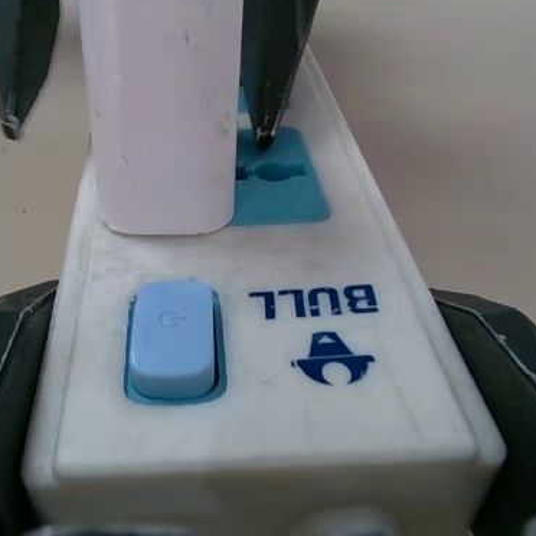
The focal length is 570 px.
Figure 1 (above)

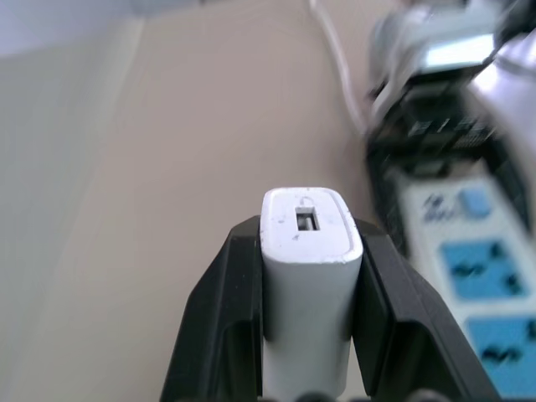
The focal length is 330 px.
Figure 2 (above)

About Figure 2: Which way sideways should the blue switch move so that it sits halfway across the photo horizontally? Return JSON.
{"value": "left"}
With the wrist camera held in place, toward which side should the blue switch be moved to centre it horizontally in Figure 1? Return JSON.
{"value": "right"}
